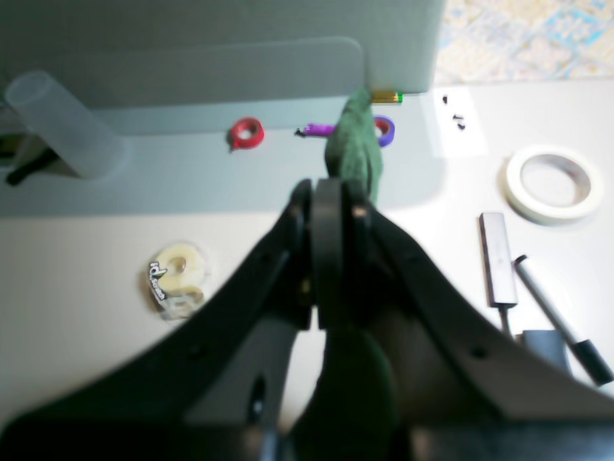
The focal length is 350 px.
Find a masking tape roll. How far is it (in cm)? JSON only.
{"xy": [557, 155], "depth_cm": 47.6}
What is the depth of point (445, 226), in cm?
45.2
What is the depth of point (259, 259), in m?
0.084
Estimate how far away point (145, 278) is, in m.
0.450
